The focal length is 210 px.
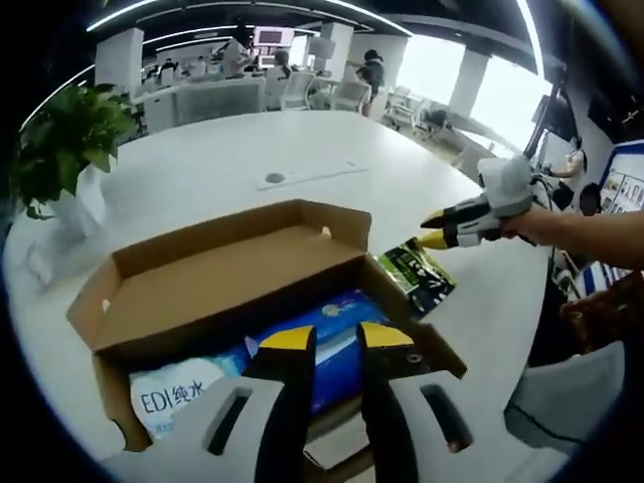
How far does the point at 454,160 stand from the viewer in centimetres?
207.2

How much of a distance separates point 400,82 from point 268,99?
3.974 m

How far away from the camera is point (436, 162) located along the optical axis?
0.709 metres

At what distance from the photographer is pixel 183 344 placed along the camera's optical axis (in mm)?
129

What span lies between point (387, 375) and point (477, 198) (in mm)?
316

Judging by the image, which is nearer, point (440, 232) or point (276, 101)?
point (440, 232)

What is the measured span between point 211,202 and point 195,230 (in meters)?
0.124

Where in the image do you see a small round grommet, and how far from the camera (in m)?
(276, 178), 0.433 m

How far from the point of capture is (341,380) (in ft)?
0.477

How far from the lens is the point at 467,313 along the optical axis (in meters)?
0.269

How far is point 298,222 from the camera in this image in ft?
1.057

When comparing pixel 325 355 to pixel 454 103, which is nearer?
pixel 325 355

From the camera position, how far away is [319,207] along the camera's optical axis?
273 millimetres

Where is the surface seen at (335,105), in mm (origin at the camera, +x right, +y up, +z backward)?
(61, 1712, -2482)

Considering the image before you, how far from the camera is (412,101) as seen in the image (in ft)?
11.935

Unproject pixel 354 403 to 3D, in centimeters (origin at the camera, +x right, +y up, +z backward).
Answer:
(2.4, -17.3, -16.7)

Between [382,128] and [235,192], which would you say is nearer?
[235,192]

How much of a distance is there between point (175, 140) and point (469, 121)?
198.57 inches

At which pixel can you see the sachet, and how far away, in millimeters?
(421, 274), 308 millimeters
